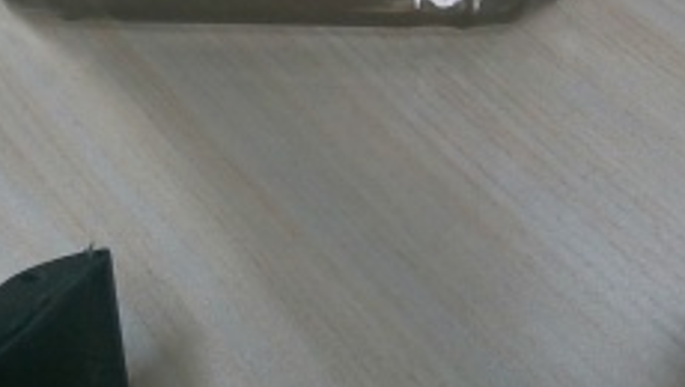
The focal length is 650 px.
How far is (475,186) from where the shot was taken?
11.2cm

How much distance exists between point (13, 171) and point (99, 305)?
0.169 feet

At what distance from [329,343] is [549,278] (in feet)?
0.122

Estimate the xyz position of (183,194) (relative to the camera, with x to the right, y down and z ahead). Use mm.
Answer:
(-27, 0, 113)

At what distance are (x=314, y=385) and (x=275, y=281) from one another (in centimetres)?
1.8

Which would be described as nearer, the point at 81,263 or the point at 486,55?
the point at 81,263

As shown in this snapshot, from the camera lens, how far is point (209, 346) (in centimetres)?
10.0

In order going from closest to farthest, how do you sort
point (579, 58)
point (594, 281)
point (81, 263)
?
1. point (81, 263)
2. point (594, 281)
3. point (579, 58)

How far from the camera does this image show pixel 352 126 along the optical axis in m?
0.119

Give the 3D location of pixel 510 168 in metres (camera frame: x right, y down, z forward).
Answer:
(0.030, -0.004, 0.113)

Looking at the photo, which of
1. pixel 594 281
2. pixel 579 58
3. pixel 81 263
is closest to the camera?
pixel 81 263

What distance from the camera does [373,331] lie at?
0.100 metres

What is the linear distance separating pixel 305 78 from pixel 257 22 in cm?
1.8

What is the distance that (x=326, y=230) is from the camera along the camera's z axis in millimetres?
109

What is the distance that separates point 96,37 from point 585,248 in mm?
101

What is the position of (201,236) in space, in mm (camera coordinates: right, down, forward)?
(-24, 7, 109)

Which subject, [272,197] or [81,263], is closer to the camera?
[81,263]

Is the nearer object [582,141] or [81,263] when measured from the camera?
[81,263]

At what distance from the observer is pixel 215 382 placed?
0.097 m

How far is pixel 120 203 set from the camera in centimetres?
11.3

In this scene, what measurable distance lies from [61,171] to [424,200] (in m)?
0.064

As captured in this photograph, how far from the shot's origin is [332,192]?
113 mm

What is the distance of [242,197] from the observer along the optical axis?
113mm
